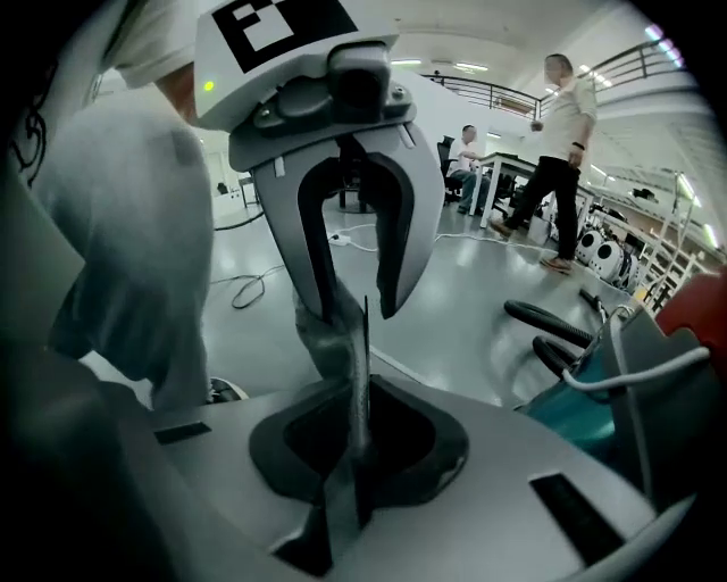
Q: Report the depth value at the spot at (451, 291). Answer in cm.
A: 63.0 cm
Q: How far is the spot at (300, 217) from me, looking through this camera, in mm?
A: 101 mm
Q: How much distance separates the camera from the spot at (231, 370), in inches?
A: 14.1 in
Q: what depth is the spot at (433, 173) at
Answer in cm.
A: 9.9 cm
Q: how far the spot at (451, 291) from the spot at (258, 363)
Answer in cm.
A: 68.6 cm
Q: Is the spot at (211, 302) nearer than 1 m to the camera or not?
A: Yep
